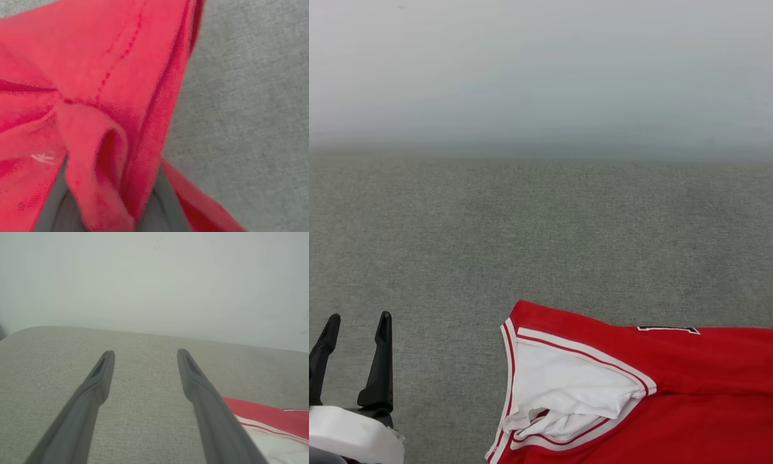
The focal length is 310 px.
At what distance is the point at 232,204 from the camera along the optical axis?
0.541 ft

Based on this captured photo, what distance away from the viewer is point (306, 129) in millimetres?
160

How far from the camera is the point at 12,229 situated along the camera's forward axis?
6.68 inches

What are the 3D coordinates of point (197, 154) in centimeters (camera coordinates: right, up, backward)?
(2.2, -1.9, -16.7)

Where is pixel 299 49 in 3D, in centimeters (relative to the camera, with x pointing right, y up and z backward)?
(7.0, 3.3, -16.1)

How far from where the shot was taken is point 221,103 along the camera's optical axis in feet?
0.543

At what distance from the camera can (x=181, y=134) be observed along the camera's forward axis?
0.168m

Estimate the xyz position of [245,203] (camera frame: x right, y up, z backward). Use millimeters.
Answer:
(44, -43, -164)

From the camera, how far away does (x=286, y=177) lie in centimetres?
16.1

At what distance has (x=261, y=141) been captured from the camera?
0.533 feet

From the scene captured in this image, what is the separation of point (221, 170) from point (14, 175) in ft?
0.363

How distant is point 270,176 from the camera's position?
0.162 metres

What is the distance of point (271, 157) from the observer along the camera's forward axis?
0.532 feet
